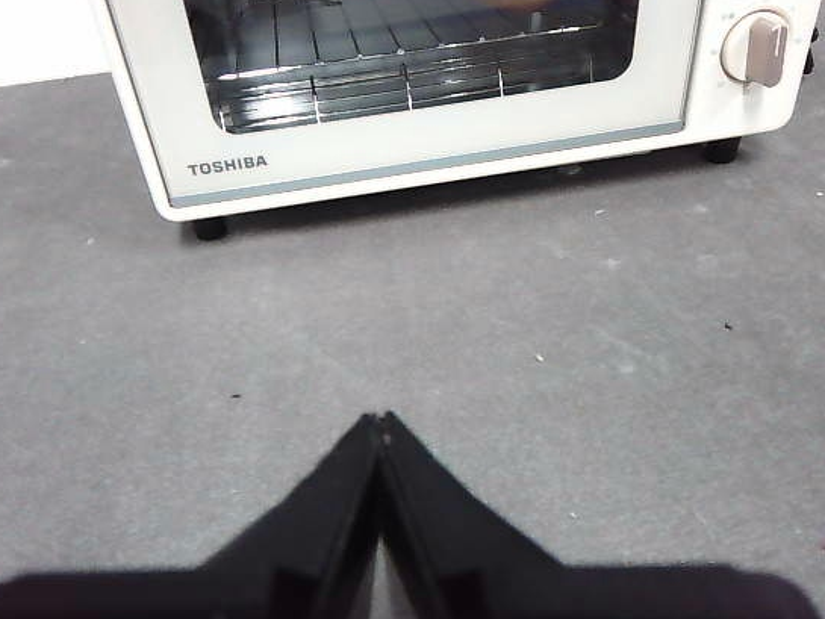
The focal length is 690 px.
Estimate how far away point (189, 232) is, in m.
0.422
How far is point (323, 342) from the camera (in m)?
0.322
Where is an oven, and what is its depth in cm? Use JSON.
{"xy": [294, 68], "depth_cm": 34.8}
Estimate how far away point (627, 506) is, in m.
0.236
